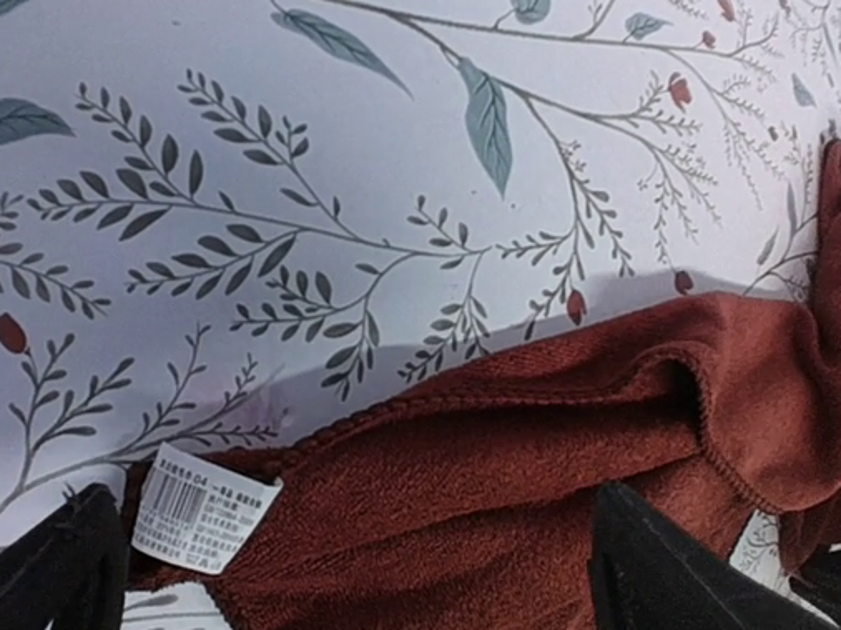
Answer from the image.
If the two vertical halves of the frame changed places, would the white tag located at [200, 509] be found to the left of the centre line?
no
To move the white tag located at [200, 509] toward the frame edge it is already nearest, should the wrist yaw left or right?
right
